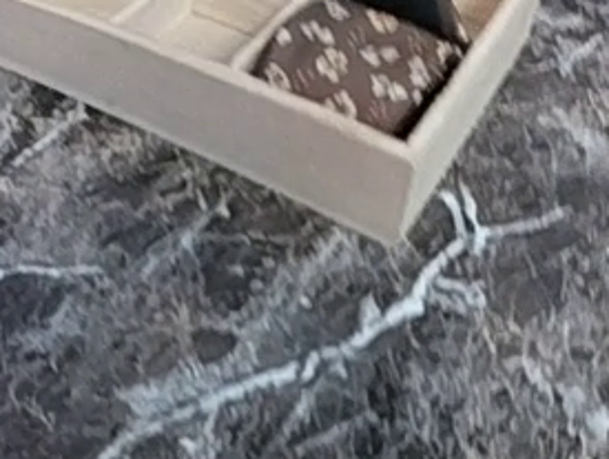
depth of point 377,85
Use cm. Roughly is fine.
About 27 centimetres
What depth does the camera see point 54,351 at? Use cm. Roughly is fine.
About 27 centimetres
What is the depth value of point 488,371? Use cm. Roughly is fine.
About 27 centimetres
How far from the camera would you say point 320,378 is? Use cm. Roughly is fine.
About 27 centimetres
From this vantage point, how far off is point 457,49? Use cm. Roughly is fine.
About 29 centimetres
